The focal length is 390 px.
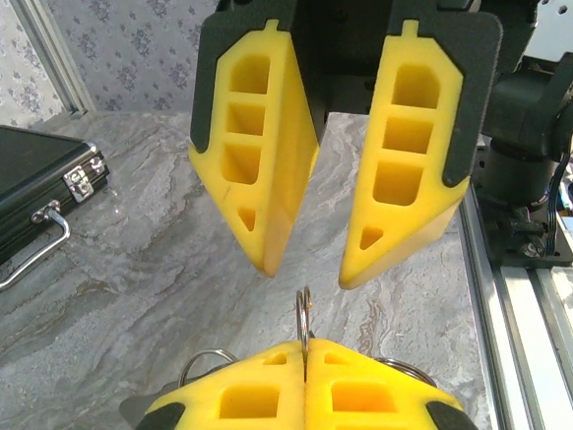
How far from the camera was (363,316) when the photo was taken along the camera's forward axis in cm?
32.0

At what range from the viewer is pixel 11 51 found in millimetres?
696

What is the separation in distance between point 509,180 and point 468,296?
0.415ft

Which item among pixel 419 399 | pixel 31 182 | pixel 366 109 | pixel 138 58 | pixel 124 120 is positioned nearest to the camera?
pixel 419 399

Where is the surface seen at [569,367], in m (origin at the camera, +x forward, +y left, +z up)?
(0.266, -0.202, -0.109)

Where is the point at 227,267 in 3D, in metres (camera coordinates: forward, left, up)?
(0.383, 0.058, -0.052)

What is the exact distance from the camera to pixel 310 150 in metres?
0.138

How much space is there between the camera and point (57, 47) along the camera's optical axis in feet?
2.466

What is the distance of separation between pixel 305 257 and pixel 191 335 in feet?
0.420

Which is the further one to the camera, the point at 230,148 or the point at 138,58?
the point at 138,58

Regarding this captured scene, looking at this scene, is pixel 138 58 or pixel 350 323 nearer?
pixel 350 323

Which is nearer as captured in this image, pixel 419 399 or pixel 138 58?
pixel 419 399

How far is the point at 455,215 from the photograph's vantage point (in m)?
0.402

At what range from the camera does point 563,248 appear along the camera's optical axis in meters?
0.339

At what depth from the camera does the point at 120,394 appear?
29.4 cm

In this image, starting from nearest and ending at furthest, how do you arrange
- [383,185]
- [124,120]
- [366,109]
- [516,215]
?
1. [383,185]
2. [366,109]
3. [516,215]
4. [124,120]

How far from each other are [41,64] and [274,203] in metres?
0.853

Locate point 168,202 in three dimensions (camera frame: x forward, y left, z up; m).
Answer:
(0.481, 0.145, 0.016)

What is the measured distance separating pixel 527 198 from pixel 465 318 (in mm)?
149

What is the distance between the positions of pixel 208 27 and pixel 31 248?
0.438m

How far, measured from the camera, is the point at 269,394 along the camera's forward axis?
2.82 inches

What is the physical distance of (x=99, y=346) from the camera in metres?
0.329

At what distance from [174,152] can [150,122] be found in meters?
0.133
